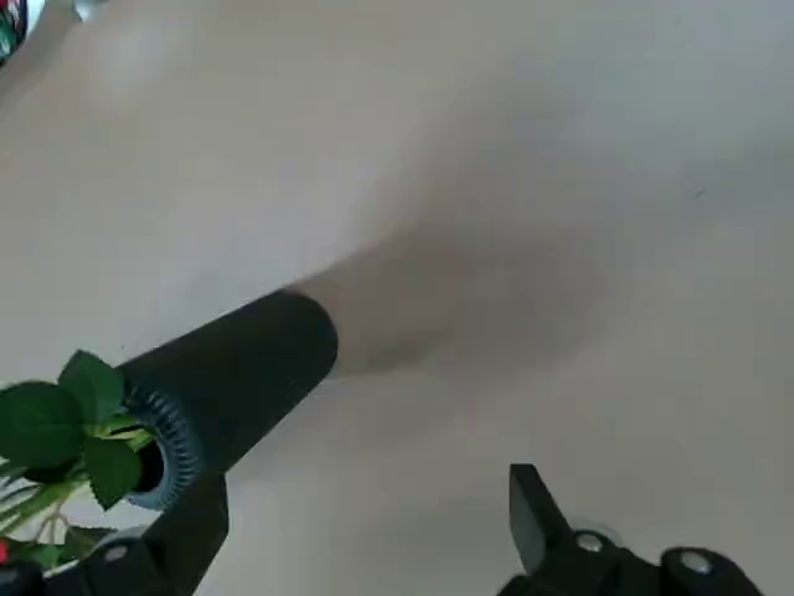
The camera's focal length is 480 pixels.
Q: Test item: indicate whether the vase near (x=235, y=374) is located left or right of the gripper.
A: left
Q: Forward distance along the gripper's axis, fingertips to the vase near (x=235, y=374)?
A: 14.5 cm
